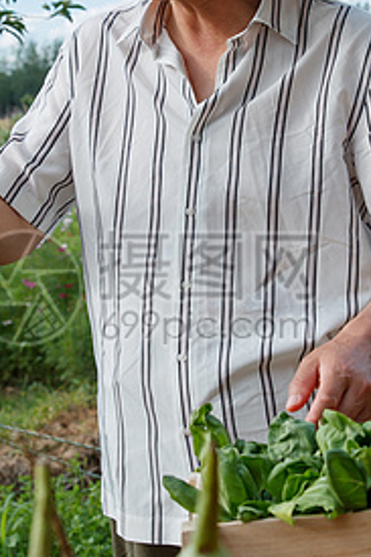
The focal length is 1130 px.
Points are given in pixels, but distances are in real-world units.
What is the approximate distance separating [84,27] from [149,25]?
0.18m

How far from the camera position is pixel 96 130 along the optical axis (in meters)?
2.38

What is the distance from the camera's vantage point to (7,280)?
20.6ft

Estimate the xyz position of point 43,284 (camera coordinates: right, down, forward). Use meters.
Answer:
(-0.82, 0.03, 6.52)

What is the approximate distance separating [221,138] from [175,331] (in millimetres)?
391

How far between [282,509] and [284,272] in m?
0.93

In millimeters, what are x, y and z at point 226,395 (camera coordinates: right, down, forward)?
(78, 228, 2196)

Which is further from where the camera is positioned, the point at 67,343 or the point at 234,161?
the point at 67,343

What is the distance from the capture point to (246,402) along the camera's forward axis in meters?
2.19

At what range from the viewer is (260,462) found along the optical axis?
1.45 metres

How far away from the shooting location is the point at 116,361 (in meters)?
2.32

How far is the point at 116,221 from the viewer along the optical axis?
91.9 inches

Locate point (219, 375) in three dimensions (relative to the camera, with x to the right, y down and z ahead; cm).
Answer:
(7, 19, 220)

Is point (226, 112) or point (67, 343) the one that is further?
point (67, 343)

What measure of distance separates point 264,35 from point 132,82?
291mm

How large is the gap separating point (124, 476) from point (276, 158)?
0.72 m

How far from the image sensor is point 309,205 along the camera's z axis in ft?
7.29

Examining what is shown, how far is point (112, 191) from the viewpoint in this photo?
7.68 ft

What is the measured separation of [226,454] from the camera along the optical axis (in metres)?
1.46

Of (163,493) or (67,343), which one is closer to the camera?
(163,493)

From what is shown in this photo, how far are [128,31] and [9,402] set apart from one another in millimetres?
4159
